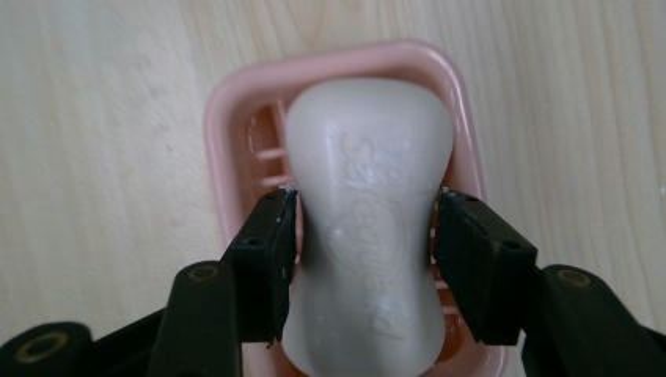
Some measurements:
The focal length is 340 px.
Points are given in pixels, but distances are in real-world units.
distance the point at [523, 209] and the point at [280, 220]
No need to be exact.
11 centimetres

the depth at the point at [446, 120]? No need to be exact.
8 centimetres

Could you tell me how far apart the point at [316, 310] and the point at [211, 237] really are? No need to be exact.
8 centimetres

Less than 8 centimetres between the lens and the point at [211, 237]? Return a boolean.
false

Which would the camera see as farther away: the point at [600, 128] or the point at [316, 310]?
the point at [600, 128]

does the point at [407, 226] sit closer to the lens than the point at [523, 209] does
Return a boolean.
true

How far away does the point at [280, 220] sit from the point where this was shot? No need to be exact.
8 centimetres

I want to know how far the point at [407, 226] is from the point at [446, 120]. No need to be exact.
3 centimetres

